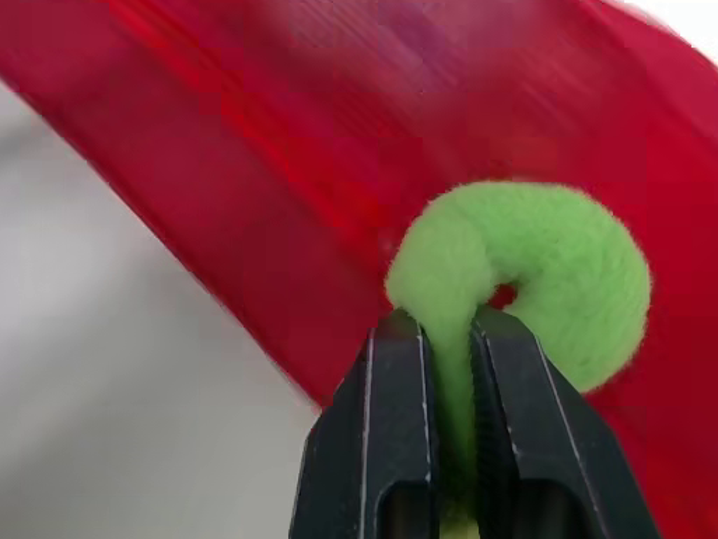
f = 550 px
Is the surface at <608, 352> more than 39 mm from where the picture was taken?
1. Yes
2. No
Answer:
1
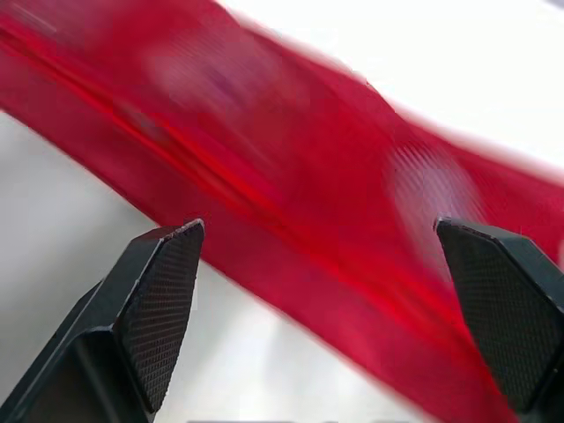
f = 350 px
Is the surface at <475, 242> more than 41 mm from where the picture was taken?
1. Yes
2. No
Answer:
1
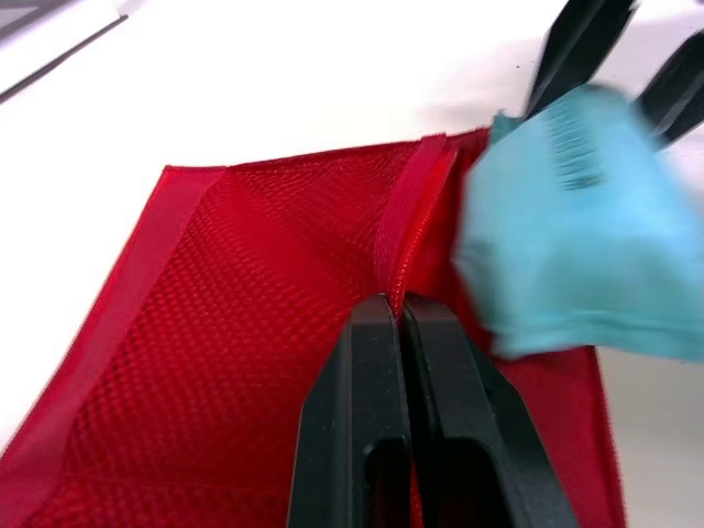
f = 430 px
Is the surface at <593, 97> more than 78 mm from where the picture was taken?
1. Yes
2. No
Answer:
1
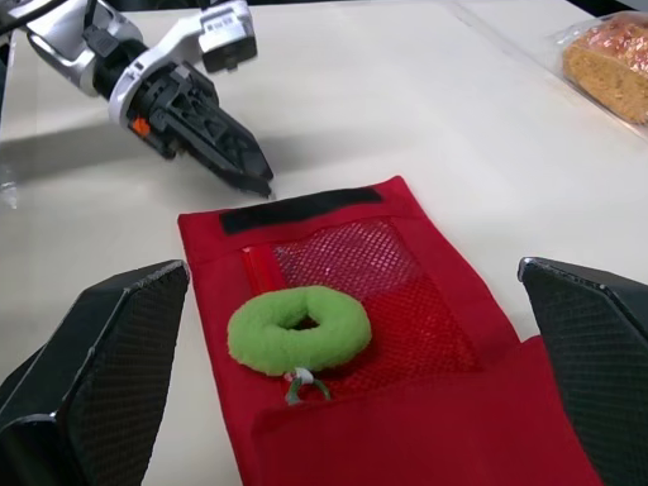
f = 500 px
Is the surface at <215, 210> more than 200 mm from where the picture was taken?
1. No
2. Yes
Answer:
2
